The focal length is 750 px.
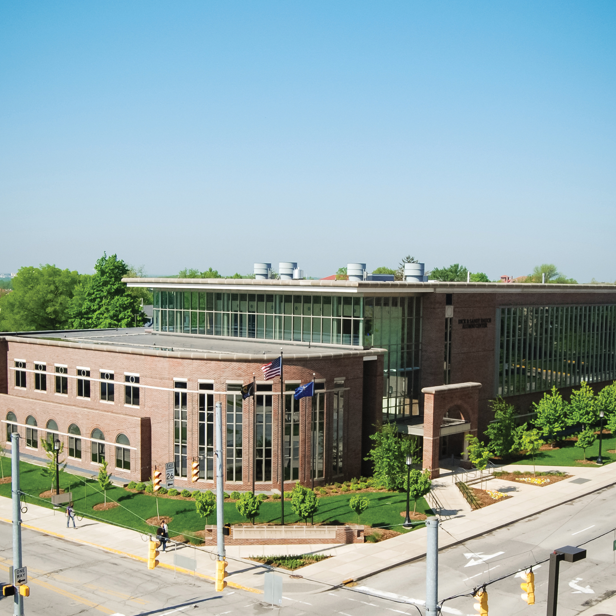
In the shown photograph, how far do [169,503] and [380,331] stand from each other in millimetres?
18707

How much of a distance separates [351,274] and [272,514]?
23.9 metres

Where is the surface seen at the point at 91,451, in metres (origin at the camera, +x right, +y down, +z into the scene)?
(-14.75, 9.79, 51.18)

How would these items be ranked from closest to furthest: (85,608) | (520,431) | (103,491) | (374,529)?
1. (85,608)
2. (374,529)
3. (103,491)
4. (520,431)

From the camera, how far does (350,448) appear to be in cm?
4754

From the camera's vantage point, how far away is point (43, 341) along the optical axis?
55090 millimetres

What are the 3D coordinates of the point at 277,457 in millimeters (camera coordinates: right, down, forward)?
(-1822, 8833, 44410)

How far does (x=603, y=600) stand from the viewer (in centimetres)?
2891

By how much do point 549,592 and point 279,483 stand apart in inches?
992

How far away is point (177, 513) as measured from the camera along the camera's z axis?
40843 mm

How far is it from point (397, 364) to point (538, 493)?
44.2 ft

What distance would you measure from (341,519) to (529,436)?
19.2m

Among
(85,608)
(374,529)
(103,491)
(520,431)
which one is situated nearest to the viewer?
(85,608)

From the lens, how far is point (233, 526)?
36.5 meters

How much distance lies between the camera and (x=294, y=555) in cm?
3445

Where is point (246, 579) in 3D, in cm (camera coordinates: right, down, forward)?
(-258, 1141, 3154)

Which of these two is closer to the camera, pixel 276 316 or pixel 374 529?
pixel 374 529

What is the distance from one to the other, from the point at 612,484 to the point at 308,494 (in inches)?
870

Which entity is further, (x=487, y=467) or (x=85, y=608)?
(x=487, y=467)

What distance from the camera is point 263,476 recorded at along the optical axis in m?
44.4

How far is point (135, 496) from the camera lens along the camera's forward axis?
44.6m

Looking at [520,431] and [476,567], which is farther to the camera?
[520,431]

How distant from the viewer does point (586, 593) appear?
29.7 m
